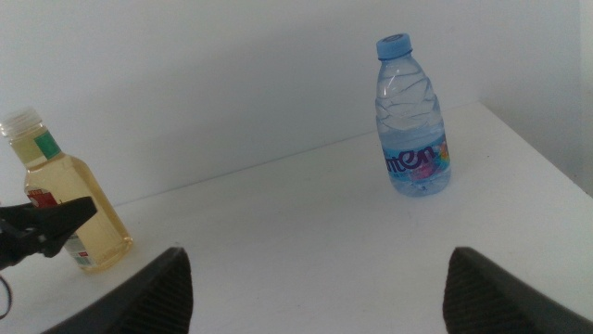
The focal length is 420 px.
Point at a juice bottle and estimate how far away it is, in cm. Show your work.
Pixel: (104, 223)
Endpoints: (8, 115), (116, 261)
Apparent span = √((116 - 8)² + (261 - 115)²) = 182 px
Physical span ≈ 20.7 cm
Distance from the camera = focal length · physical span / apparent span = 420 · 20.7 / 182 = 47.8 cm
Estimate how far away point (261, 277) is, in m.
0.405
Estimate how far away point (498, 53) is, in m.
0.567
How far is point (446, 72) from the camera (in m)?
0.584
